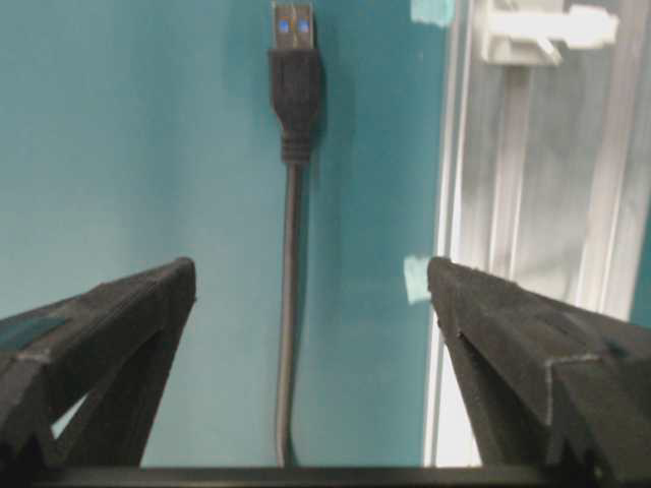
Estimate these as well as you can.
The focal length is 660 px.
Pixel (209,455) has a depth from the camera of 266 mm.
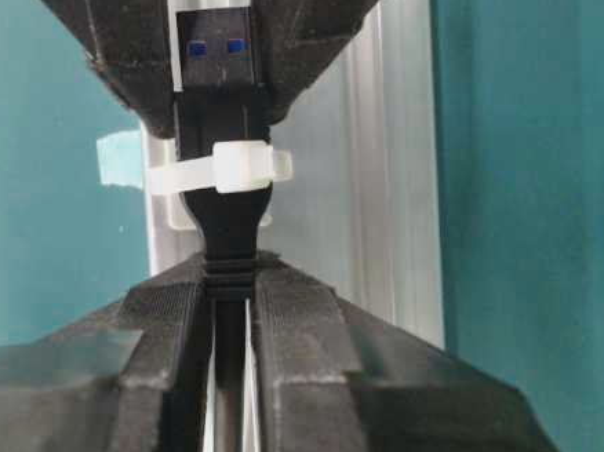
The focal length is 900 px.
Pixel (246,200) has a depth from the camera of 146 mm.
